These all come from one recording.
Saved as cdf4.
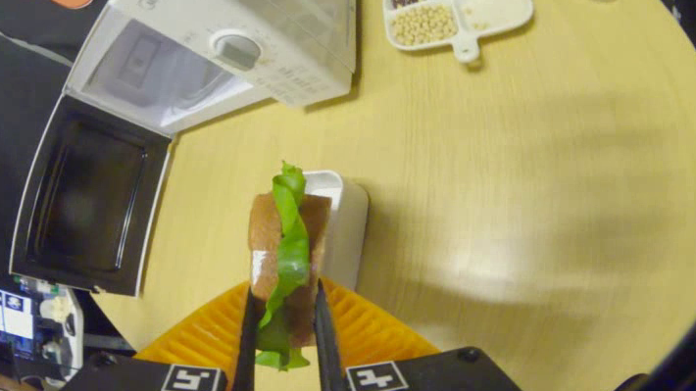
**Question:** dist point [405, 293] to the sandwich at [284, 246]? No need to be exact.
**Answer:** 141 millimeters

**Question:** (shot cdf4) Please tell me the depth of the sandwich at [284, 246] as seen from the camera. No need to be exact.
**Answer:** 125 millimeters

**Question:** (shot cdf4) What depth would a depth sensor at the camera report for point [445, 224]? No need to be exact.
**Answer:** 229 millimeters

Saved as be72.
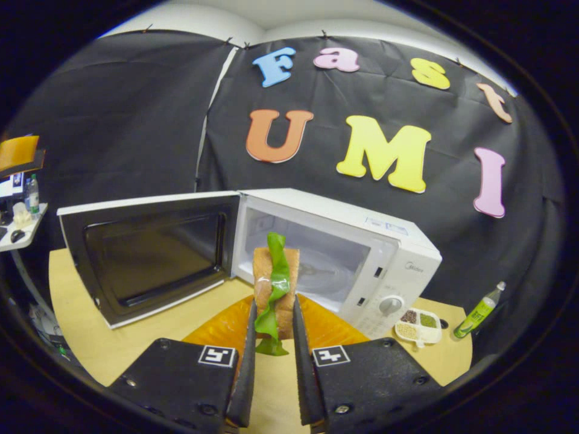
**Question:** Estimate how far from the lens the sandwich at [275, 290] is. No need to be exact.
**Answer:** 119 millimeters

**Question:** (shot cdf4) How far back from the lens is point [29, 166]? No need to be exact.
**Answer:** 734 millimeters

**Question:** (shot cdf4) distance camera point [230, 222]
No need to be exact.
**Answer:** 371 millimeters

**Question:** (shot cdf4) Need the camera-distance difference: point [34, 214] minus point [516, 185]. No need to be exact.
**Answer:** 107 millimeters

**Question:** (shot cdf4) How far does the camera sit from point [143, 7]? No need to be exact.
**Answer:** 156 millimeters

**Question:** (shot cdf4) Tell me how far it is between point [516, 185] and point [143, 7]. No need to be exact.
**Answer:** 314 millimeters

